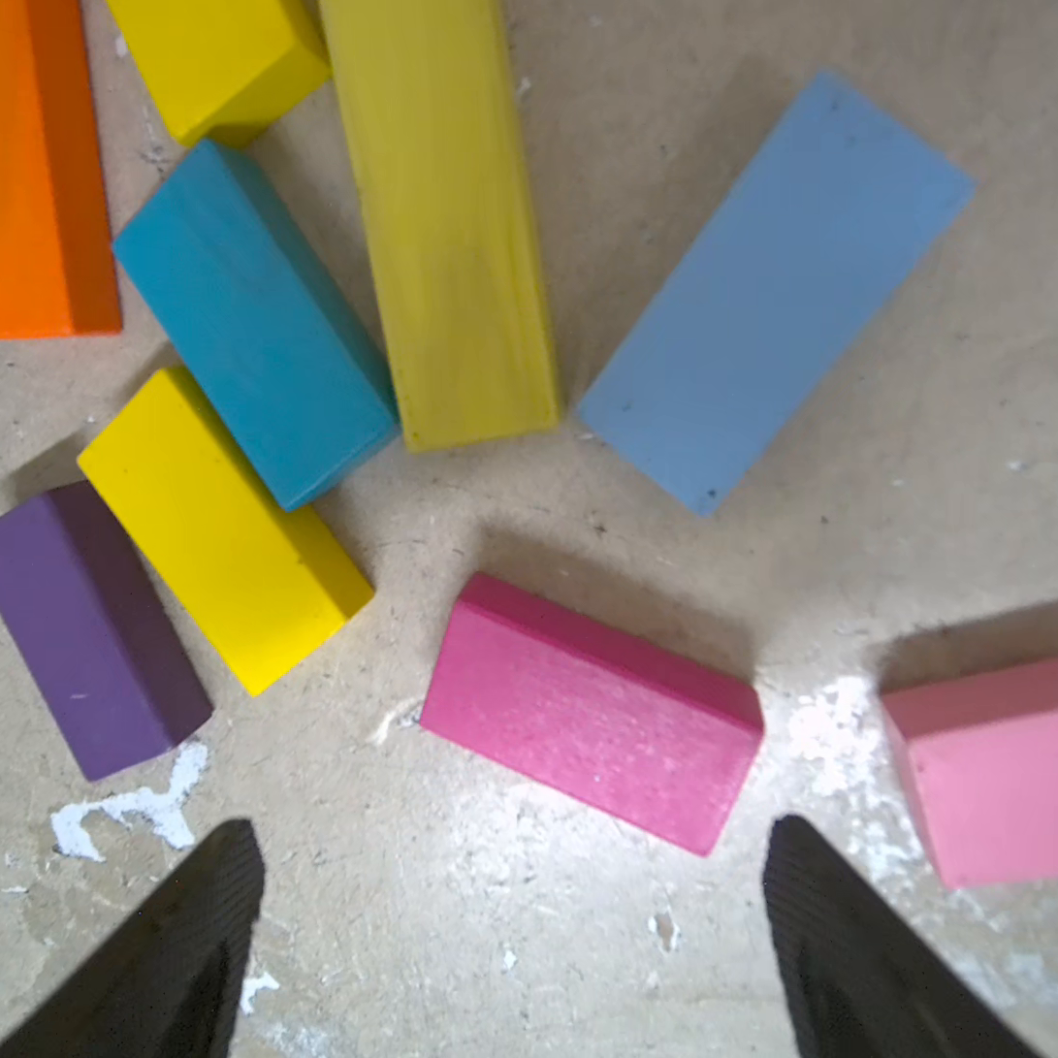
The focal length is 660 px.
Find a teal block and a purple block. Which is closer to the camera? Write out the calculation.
Teal block: pixel (256, 327), depth: about 12.3 cm
Purple block: pixel (81, 631), depth: about 14.6 cm
Depths: 12.3 < 14.6
Closer: teal block
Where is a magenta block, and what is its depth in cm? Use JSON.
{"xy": [587, 711], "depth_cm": 12.2}
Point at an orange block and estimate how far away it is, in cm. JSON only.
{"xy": [12, 126], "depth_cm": 12.7}
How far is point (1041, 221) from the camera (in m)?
0.10
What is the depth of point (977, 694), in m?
0.11
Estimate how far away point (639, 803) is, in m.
0.12
